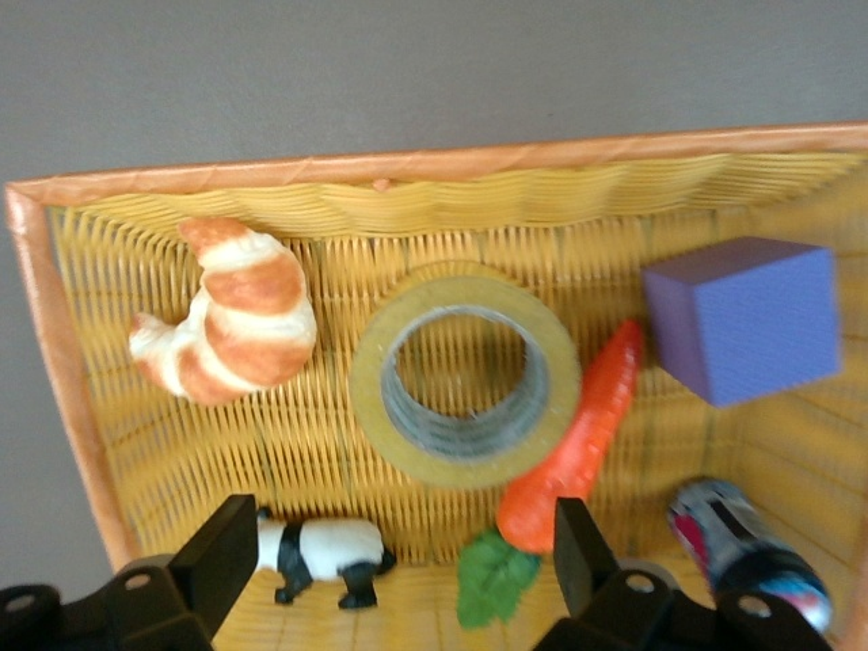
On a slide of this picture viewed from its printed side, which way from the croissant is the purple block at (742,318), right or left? right
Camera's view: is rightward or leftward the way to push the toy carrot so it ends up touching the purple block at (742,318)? rightward
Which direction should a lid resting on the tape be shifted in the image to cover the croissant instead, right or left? left
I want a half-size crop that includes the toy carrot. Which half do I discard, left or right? left
